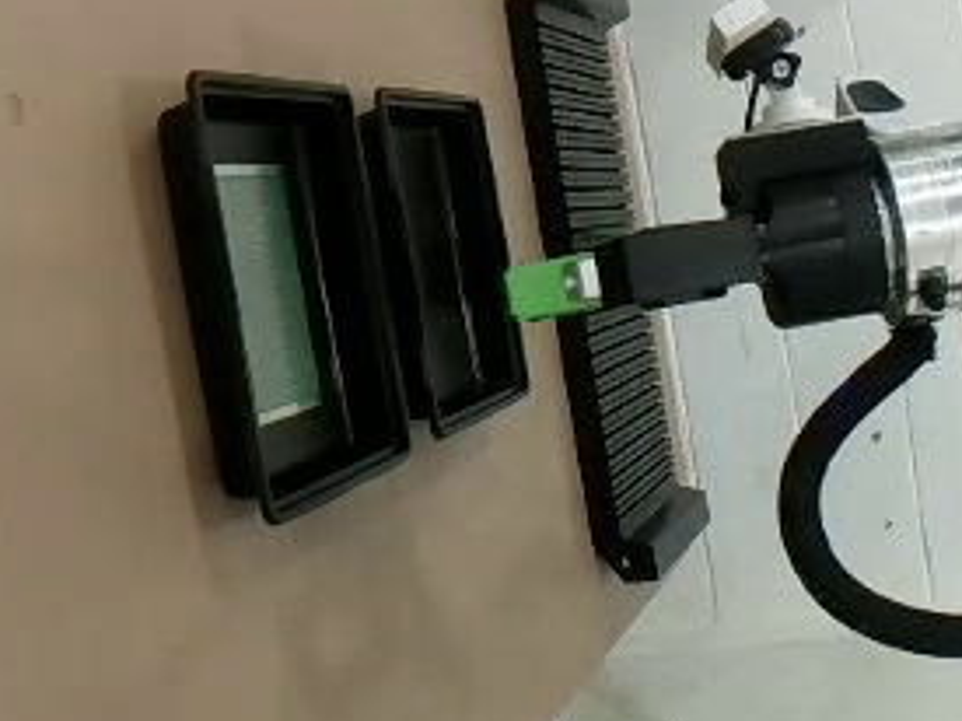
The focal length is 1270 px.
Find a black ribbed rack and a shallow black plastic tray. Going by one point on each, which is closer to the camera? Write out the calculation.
Black ribbed rack: pixel (568, 5), depth ≈ 93.4 cm
Shallow black plastic tray: pixel (302, 351), depth ≈ 59.6 cm
Depths: 59.6 < 93.4
Answer: shallow black plastic tray
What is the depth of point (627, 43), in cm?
211.1
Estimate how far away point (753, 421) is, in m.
2.160
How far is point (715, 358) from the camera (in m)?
2.159
